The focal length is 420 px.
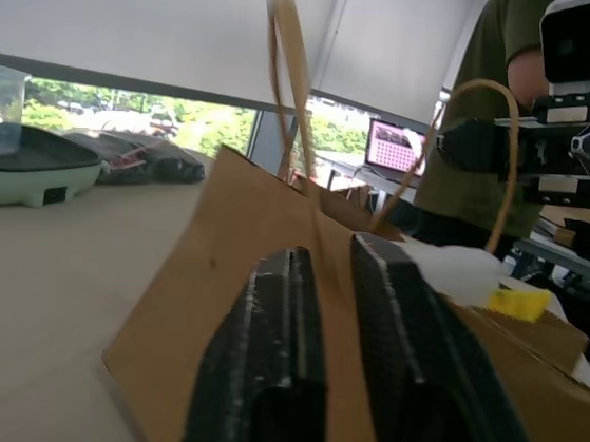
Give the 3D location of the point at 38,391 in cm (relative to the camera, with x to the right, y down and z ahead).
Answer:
(-14.6, 9.8, 22.8)

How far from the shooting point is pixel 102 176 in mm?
549

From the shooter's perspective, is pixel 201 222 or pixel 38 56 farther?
pixel 38 56

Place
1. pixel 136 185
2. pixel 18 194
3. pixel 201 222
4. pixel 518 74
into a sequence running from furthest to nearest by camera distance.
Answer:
pixel 518 74, pixel 136 185, pixel 18 194, pixel 201 222

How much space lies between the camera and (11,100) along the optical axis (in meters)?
0.487

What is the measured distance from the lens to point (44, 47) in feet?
2.447

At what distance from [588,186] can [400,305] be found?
200 mm

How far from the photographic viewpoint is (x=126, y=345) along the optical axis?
0.235 m

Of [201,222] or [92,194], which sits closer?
[201,222]

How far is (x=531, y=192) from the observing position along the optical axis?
0.233 metres

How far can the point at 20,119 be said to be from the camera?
20.00 inches

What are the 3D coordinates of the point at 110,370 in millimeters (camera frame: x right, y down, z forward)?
(-107, 87, 234)

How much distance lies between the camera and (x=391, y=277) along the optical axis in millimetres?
72

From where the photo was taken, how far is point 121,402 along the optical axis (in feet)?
0.777

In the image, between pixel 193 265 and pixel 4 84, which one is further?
pixel 4 84

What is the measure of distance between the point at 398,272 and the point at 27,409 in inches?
9.23

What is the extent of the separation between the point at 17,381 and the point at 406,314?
0.254 meters

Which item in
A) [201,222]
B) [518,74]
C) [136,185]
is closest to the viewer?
[201,222]

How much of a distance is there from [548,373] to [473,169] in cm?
13.7

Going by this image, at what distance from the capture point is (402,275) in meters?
0.072

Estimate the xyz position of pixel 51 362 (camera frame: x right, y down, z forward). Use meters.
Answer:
(-0.152, 0.088, 0.250)

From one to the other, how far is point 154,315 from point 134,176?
0.414 m

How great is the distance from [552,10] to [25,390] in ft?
1.176
